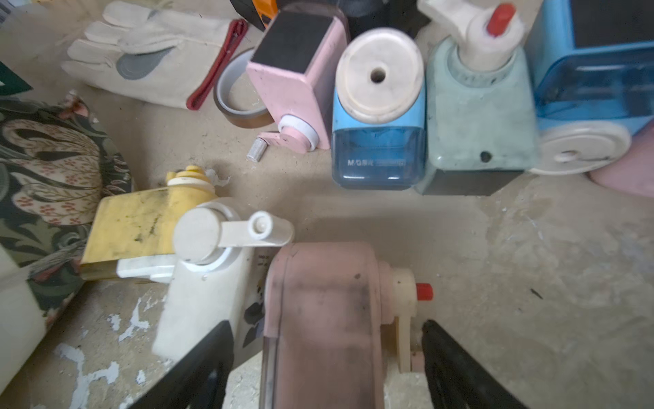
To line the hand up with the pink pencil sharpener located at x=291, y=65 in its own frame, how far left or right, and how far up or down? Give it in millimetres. Move the gripper 22 millimetres left and 96 millimetres up.
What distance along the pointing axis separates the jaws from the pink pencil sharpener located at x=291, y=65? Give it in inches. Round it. Roughly 4 inches.
